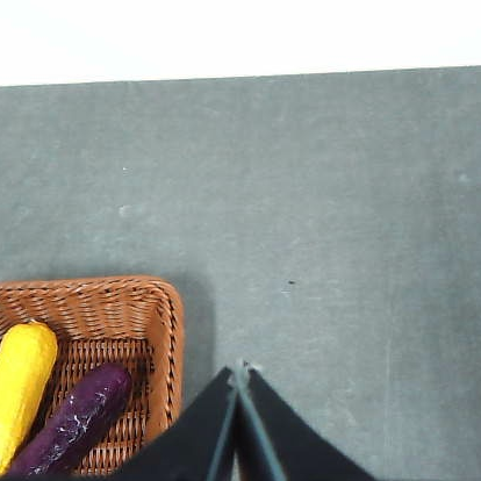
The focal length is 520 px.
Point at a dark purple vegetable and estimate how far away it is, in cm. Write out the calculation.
Position in the image: (78, 420)
Opposite edges: (56, 411), (93, 445)
Span in the image = √((93 - 56)² + (445 - 411)²) = 50 px
Real span ≈ 3.7 cm
Depth = focal length × real span / span in the image = 520 × 3.7 / 50 = 38.5 cm
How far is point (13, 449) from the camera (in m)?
0.386
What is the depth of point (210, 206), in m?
0.541
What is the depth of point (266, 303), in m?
0.486
